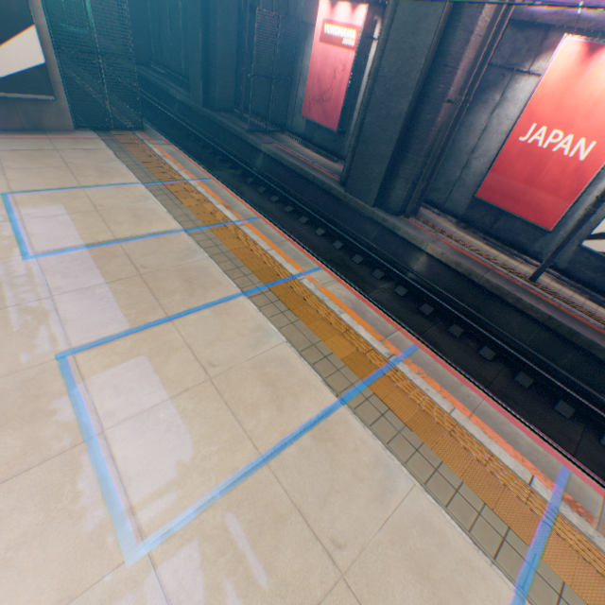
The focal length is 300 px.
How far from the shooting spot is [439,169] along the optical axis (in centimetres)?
1195

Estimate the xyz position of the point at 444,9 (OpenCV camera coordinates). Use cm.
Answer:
(381, -783, 809)

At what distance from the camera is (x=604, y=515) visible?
14.5 ft

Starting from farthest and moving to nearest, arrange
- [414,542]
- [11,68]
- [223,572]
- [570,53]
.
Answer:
1. [11,68]
2. [570,53]
3. [414,542]
4. [223,572]

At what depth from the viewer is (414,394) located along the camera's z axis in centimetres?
537

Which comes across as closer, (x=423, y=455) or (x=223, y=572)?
(x=223, y=572)

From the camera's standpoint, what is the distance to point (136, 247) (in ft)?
22.9

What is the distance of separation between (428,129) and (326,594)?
11442 mm

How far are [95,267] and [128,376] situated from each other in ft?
9.71

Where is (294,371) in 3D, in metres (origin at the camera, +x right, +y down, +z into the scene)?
(-0.14, 1.20, 5.22)

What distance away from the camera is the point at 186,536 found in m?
3.32

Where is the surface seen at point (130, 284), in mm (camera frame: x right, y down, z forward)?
(-3430, -368, 6047)

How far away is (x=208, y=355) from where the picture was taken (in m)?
5.13

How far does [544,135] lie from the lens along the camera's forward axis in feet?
29.0

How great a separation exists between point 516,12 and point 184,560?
14.6 m

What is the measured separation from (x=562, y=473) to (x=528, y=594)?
2.08 m

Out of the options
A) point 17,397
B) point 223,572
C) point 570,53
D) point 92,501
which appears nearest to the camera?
point 223,572

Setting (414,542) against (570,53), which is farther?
(570,53)

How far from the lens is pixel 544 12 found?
8.39 m

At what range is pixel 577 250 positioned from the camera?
31.5ft

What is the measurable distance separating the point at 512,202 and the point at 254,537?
1152 cm

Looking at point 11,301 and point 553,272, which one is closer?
point 11,301

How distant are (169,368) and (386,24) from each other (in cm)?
1197
